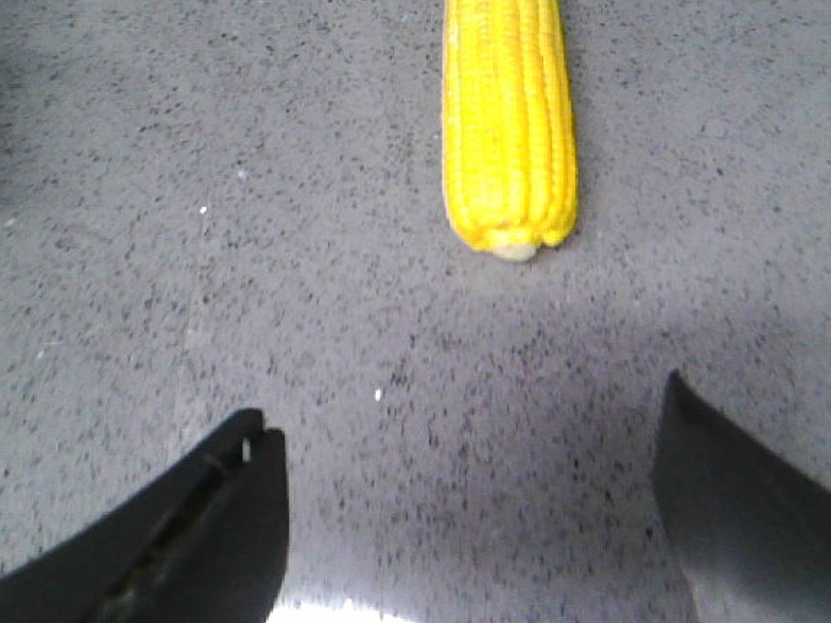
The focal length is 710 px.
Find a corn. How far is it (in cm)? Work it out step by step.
Pixel: (507, 117)
Endpoints: (442, 94), (568, 94)
Size in the image = 568 − 442 = 126 px
Physical size ≈ 4.9 cm
Distance from the camera = focal length × physical size / size in the image = 710 × 4.9 / 126 = 27.6 cm
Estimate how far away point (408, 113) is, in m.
0.31
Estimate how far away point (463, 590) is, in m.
0.25
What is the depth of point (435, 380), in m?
0.28
